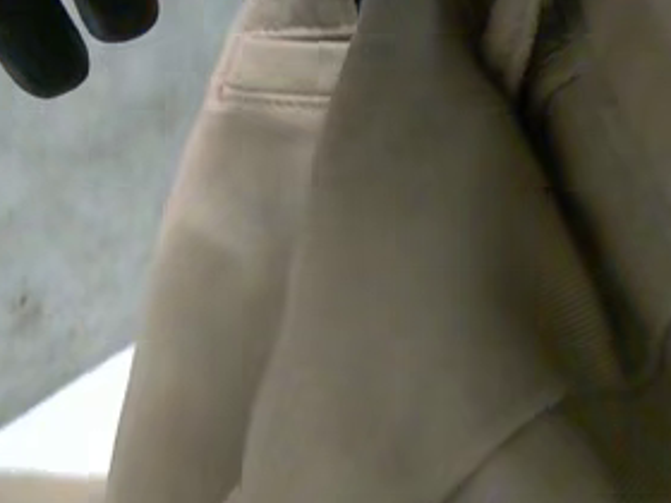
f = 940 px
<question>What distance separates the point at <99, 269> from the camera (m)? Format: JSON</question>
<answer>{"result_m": 0.804}</answer>
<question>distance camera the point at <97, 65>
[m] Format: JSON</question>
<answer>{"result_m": 0.798}</answer>
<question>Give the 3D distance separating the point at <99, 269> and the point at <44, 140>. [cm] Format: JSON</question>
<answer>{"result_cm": 11.4}</answer>
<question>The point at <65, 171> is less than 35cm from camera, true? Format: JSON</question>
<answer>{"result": false}</answer>
